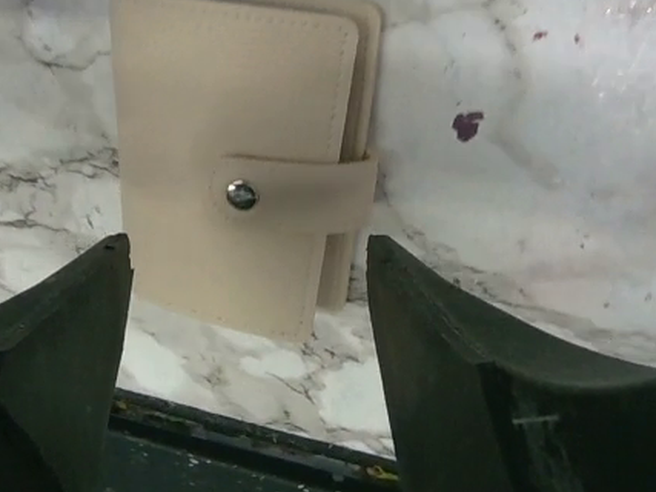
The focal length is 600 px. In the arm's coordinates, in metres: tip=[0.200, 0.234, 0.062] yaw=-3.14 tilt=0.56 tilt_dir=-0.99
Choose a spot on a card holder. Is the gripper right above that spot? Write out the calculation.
Card holder: pixel (235, 168)
Going straight down, the gripper lands at: (284, 200)
Error right in the image ≈ -0.014 m
Error up in the image ≈ 0.009 m
Image right, in the arm's axes = (cos(yaw), sin(yaw)) = (cos(-3.14), sin(-3.14)) = (-1.000, -0.002)
Image up, in the arm's axes = (-sin(yaw), cos(yaw)) = (0.002, -1.000)
Move = error right × image right + error up × image up = -0.014 × (-1.000, -0.002) + 0.009 × (0.002, -1.000) = (0.014, -0.009) m
New position = tip + move = (0.200, 0.234) + (0.014, -0.009) = (0.214, 0.225) m
Distance to move = √(0.014² + (-0.009)²) = 0.017 m
Lined up (within 0.02 m)? 0.017 < 0.02, so yes
